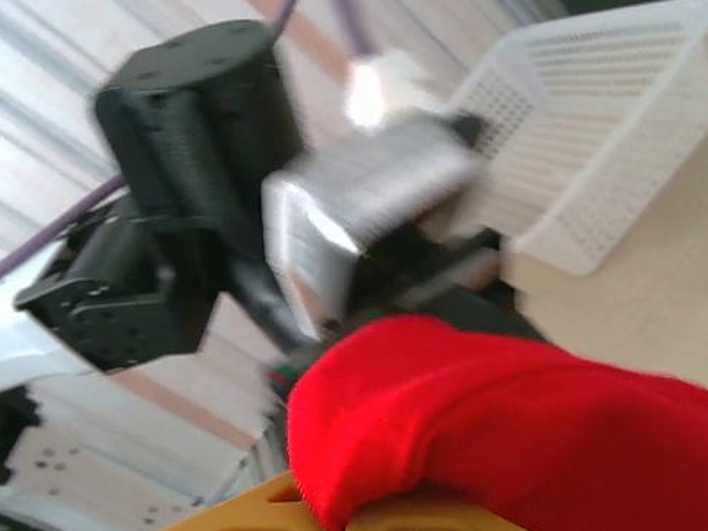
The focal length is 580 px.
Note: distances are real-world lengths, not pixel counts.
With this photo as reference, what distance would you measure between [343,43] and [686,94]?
0.447 m

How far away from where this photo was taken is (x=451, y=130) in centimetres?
13.5

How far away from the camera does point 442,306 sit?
17.9cm

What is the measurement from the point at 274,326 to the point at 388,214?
111 millimetres

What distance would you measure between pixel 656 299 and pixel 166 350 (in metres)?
0.394

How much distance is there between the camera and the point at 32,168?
2.327ft

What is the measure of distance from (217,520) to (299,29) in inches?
30.50

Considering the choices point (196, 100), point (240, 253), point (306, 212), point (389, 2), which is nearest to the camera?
point (306, 212)

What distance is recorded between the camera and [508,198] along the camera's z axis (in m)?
0.718

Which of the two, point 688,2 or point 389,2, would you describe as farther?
point 389,2

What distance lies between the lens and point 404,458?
7.3 cm

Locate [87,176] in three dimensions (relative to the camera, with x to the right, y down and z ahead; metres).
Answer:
(-0.342, -0.114, 0.730)

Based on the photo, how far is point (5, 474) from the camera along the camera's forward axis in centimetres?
39.7

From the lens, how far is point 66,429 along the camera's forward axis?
0.801 meters

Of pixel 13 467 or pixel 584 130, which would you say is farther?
pixel 584 130

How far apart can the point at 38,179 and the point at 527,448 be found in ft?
2.555

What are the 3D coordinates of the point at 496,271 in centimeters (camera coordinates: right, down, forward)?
(5.1, 0.2, 20.6)

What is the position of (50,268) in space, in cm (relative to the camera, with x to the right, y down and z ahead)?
(-14.9, 0.1, 27.8)

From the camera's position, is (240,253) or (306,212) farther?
(240,253)

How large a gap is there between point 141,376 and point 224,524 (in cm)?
80.9

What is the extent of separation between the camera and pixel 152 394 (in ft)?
2.708

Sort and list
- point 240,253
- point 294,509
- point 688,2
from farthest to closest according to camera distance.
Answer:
point 688,2
point 240,253
point 294,509

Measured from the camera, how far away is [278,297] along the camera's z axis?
0.221m
